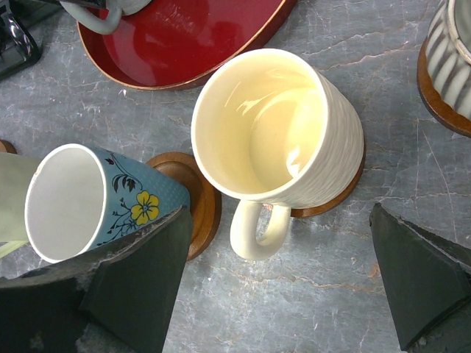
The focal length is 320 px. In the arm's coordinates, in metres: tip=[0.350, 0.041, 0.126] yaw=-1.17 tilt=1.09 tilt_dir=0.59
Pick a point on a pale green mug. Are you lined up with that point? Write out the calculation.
Pale green mug: pixel (4, 170)
Where the gripper would land if it went straight down: (332, 221)
Error right in the picture ≈ -0.272 m
Error up in the picture ≈ 0.043 m
Picture right, in the arm's axes = (cos(yaw), sin(yaw)) = (cos(-1.17), sin(-1.17)) = (0.390, -0.921)
Picture up, in the arm's axes = (-sin(yaw), cos(yaw)) = (0.921, 0.390)
Move = error right · picture right + error up · picture up = -0.272 · (0.390, -0.921) + 0.043 · (0.921, 0.390) = (-0.066, 0.267) m
Goal = tip + move = (0.350, 0.041) + (-0.066, 0.267) = (0.284, 0.308) m
Length of the move = √((-0.066)² + 0.267²) = 0.275 m
Lined up (within 0.02 m)? 0.275 ≥ 0.02, so no
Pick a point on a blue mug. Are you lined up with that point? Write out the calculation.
Blue mug: pixel (85, 201)
Where the gripper would land if it went straight down: (332, 221)
Error right in the picture ≈ -0.181 m
Error up in the picture ≈ 0.015 m
Picture right, in the arm's axes = (cos(yaw), sin(yaw)) = (cos(-1.17), sin(-1.17)) = (0.390, -0.921)
Picture up, in the arm's axes = (-sin(yaw), cos(yaw)) = (0.921, 0.390)
Move = error right · picture right + error up · picture up = -0.181 · (0.390, -0.921) + 0.015 · (0.921, 0.390) = (-0.057, 0.173) m
Goal = tip + move = (0.350, 0.041) + (-0.057, 0.173) = (0.293, 0.214) m
Length of the move = √((-0.057)² + 0.173²) = 0.182 m
Lined up (within 0.02 m)? 0.182 ≥ 0.02, so no
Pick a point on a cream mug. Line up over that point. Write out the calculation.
Cream mug: pixel (277, 132)
Where the gripper would land if it went straight down: (332, 221)
Error right in the picture ≈ -0.040 m
Error up in the picture ≈ 0.073 m
Picture right, in the arm's axes = (cos(yaw), sin(yaw)) = (cos(-1.17), sin(-1.17)) = (0.390, -0.921)
Picture up, in the arm's axes = (-sin(yaw), cos(yaw)) = (0.921, 0.390)
Move = error right · picture right + error up · picture up = -0.040 · (0.390, -0.921) + 0.073 · (0.921, 0.390) = (0.052, 0.065) m
Goal = tip + move = (0.350, 0.041) + (0.052, 0.065) = (0.402, 0.106) m
Length of the move = √(0.052² + 0.065²) = 0.083 m
Lined up before the move (within 0.02 m)? 0.083 ≥ 0.02, so no
